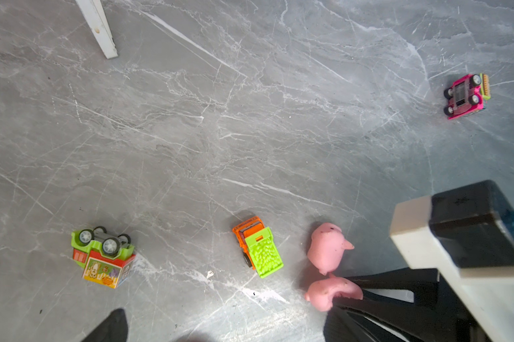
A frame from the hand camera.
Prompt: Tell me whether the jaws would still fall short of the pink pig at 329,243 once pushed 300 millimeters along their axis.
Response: No

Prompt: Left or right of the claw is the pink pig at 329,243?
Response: right

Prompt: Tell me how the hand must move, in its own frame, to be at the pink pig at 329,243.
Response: 101 millimeters to the right, 49 millimeters down, 110 millimeters forward

